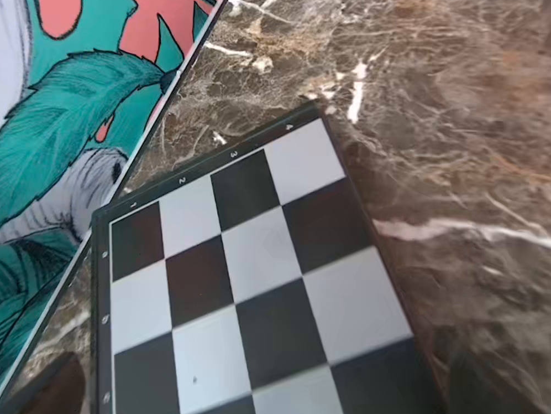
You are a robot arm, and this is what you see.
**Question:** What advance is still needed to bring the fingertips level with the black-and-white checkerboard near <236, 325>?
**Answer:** 4.7 centimetres.

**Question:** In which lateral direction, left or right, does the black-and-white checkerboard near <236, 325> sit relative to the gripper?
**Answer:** Left.

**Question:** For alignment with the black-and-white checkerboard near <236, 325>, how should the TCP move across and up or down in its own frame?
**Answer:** Left: 1.1 centimetres; down: 4.0 centimetres.

